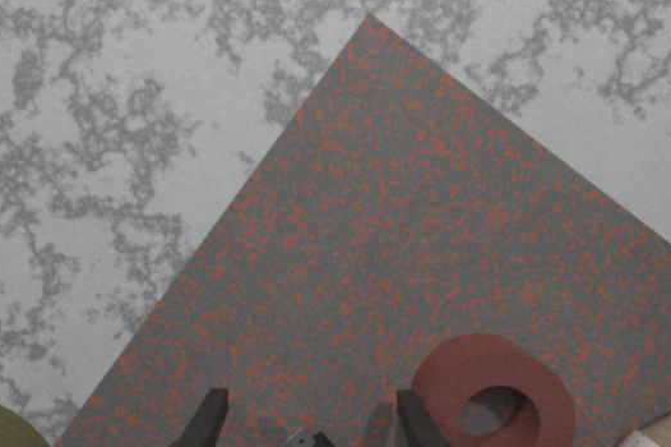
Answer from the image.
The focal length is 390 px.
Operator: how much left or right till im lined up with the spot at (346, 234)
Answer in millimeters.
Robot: Right 14 mm
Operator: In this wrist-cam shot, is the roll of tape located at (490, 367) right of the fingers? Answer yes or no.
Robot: Yes
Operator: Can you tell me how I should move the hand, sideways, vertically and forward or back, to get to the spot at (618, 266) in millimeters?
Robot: Right 130 mm; up 50 mm; forward 18 mm
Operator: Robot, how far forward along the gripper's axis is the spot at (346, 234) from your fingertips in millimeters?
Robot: Roughly 18 mm
